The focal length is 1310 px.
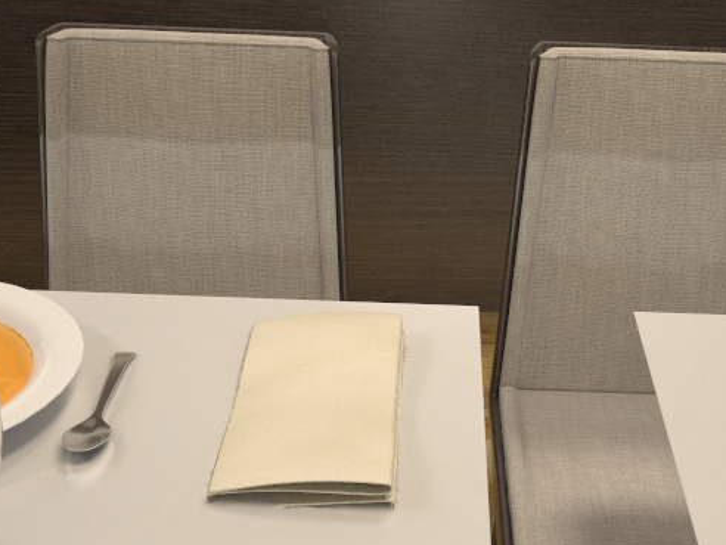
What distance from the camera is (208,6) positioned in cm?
264

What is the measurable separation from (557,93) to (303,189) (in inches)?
13.3

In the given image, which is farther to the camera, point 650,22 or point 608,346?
point 650,22

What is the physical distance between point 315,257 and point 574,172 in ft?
1.14

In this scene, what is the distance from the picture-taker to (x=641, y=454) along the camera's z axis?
157cm

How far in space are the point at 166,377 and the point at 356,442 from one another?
0.72 feet

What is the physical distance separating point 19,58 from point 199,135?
4.02 feet

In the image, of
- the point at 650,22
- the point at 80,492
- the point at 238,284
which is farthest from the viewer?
the point at 650,22

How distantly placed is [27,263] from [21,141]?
287 millimetres

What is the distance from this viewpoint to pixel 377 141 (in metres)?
2.75

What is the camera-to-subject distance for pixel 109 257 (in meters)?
1.69

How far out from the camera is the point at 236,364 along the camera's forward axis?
1181mm

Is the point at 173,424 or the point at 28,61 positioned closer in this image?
the point at 173,424

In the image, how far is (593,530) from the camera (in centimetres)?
142

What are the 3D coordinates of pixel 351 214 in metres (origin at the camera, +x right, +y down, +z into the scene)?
(-0.02, -0.12, 2.82)

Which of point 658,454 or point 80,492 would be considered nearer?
point 80,492

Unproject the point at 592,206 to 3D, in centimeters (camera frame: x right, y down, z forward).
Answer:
(29, -8, 163)

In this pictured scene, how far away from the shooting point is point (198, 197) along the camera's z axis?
165 centimetres

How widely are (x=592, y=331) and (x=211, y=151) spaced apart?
1.77ft

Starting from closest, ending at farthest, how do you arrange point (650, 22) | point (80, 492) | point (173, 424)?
1. point (80, 492)
2. point (173, 424)
3. point (650, 22)

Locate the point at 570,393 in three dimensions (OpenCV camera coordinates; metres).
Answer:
(0.28, 0.16, 1.72)

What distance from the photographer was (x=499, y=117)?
8.88 feet

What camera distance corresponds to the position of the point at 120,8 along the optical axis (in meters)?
2.65
